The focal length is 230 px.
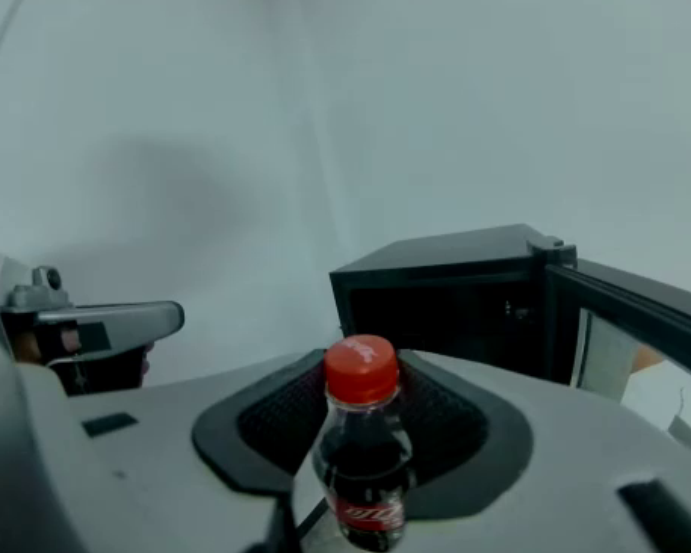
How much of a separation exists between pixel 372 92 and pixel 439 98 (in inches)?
8.40

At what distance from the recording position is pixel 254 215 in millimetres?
663

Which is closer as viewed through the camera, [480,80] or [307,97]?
[480,80]

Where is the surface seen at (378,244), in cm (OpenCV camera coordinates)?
(10.5, -10.2, 71.0)

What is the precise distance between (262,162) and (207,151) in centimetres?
18.4

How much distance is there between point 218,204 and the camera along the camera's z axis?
57.3 centimetres

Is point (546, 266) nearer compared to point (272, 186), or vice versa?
point (546, 266)

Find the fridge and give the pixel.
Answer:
[451, 289]

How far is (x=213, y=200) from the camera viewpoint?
1.848ft

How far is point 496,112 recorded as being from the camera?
1.395 feet

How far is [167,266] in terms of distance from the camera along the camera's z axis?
1.567 feet

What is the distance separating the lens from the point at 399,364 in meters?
0.10

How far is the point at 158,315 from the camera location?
0.15 metres

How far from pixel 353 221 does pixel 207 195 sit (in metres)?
0.44

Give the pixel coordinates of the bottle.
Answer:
(365, 455)

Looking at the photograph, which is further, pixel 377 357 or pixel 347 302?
pixel 347 302

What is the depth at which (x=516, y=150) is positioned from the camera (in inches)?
17.15

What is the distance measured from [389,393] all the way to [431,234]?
0.59 m

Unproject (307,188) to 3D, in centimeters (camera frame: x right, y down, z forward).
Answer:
(-13.7, -30.9, 76.1)
